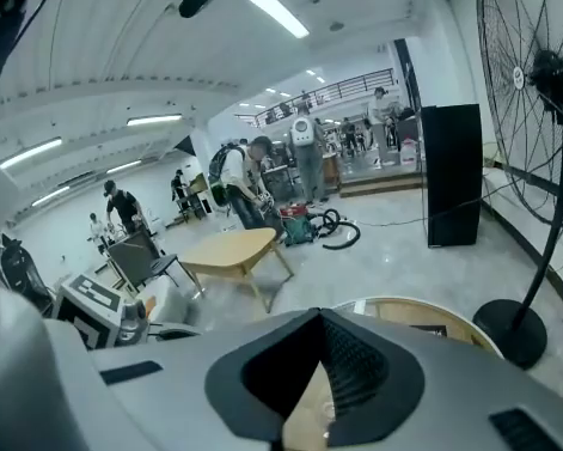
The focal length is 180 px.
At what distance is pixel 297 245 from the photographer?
2.066m

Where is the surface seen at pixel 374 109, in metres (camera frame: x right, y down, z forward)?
(1.804, -2.426, 2.998)

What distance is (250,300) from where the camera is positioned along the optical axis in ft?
4.907

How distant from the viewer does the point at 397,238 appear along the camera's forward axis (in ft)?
4.824

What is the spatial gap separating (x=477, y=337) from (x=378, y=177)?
3203mm

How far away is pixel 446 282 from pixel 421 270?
0.206 meters

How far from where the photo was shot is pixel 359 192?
2955 mm

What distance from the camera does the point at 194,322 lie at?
1484 millimetres

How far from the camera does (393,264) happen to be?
1203mm

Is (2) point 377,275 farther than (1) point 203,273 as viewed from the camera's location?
No

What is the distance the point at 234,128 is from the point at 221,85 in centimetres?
165.7

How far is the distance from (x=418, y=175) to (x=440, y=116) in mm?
2276

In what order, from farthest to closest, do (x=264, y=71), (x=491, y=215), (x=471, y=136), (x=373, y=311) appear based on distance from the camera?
(x=264, y=71), (x=491, y=215), (x=471, y=136), (x=373, y=311)

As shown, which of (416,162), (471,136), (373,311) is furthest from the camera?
(416,162)

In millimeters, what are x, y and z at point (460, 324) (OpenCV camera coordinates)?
(462, 277, 297)

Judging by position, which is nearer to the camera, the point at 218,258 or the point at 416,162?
the point at 218,258

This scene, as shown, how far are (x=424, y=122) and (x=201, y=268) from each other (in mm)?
1901

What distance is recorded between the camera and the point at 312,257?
173.1 cm

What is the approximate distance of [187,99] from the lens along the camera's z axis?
3.514 meters

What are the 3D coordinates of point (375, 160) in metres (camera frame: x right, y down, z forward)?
(2.061, -1.475, 3.538)

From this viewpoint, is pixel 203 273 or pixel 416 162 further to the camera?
pixel 416 162

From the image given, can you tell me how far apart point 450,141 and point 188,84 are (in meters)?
4.163

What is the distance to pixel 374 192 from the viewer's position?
2.793 m
